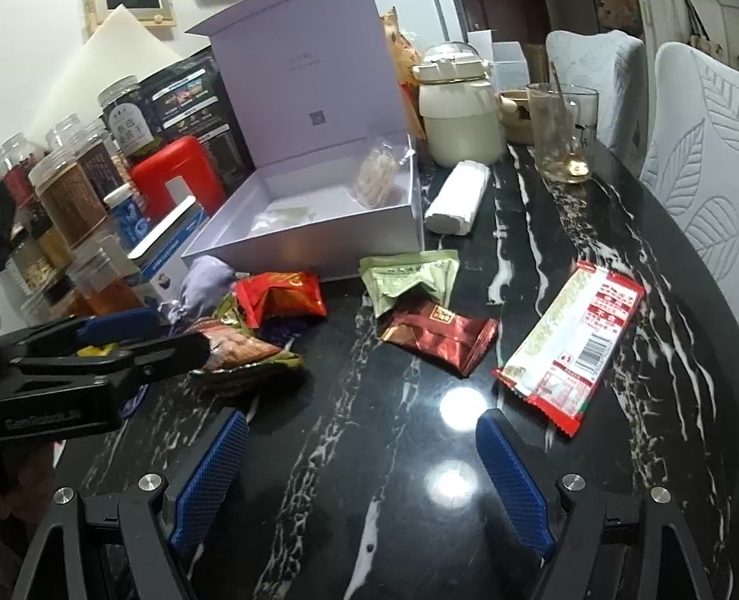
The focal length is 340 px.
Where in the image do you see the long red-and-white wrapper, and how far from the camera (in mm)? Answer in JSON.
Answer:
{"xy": [572, 349], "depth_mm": 166}

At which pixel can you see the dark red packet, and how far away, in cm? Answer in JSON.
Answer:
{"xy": [441, 336], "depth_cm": 20.2}

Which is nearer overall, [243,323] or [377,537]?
[377,537]

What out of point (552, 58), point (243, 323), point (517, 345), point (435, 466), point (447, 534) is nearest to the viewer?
point (447, 534)

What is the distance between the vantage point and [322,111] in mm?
381

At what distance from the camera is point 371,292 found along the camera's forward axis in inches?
9.85

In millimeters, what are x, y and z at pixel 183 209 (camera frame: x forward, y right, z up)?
(309, -194, 98)

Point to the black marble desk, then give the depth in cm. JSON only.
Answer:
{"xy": [369, 492], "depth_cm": 14.9}

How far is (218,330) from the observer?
7.99 inches

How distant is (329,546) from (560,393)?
140 millimetres

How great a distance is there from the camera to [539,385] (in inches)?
6.22

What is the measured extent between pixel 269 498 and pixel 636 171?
55.9 cm

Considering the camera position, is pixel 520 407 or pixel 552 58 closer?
pixel 520 407

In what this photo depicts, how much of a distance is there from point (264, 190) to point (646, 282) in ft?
1.525

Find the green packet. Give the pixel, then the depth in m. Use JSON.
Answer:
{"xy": [408, 278], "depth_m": 0.243}

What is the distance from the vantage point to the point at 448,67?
0.981 feet

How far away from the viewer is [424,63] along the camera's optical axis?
0.324m

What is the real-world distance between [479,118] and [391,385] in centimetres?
31.2

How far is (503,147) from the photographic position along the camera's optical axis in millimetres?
376

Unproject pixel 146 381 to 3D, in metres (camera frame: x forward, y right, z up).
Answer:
(0.113, -0.091, -0.032)

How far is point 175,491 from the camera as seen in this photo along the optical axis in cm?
6.4
